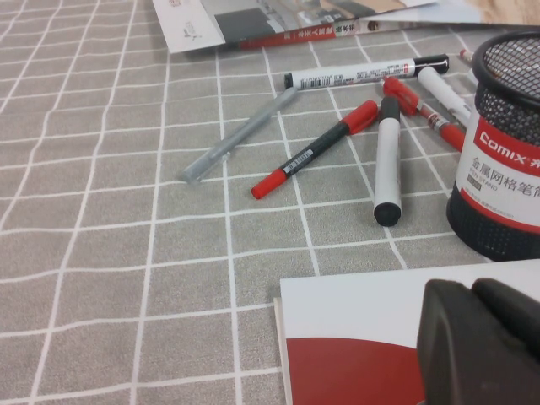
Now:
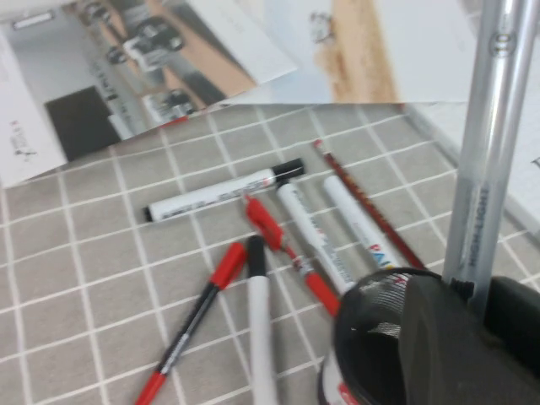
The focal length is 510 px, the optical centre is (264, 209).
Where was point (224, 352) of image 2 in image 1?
[347, 173]
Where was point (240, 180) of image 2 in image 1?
[380, 64]
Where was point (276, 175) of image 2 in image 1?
[417, 65]
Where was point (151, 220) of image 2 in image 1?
[290, 85]
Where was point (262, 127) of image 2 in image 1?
[407, 45]
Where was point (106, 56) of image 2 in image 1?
out of view
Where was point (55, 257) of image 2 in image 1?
[201, 103]
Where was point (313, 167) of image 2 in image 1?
[458, 69]
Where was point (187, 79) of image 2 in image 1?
[340, 4]
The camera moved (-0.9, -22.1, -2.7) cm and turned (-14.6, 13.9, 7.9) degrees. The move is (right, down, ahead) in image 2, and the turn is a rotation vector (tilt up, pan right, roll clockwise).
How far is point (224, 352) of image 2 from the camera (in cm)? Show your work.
Match in image 1: (347, 173)
Lens distortion: small
Corrected for the turn = (347, 173) rotated by (14.6, -13.9, -7.9) degrees = (208, 35)
Parallax in y = 35 - 352 = -317 px
Pixels from centre = 35 - 209 = -174 px
Depth = (focal length · move down - pixels from centre · move ahead) / parallax = (510 · (-22.1) - (-174) · (-2.7)) / (-317) = (-11271 - 469.8) / (-317) = -11740.8 / (-317) = 37.0 cm
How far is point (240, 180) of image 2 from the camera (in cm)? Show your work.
Match in image 1: (380, 64)
Lens distortion: small
Corrected for the turn = (380, 64) rotated by (14.6, -13.9, -7.9) degrees = (228, -94)
Parallax in y = -94 - 180 = -274 px
Pixels from centre = -94 - 209 = -303 px
Depth = (focal length · move down - pixels from centre · move ahead) / parallax = (510 · (-22.1) - (-303) · (-2.7)) / (-274) = (-11271 - 818.1) / (-274) = -12089.1 / (-274) = 44.1 cm
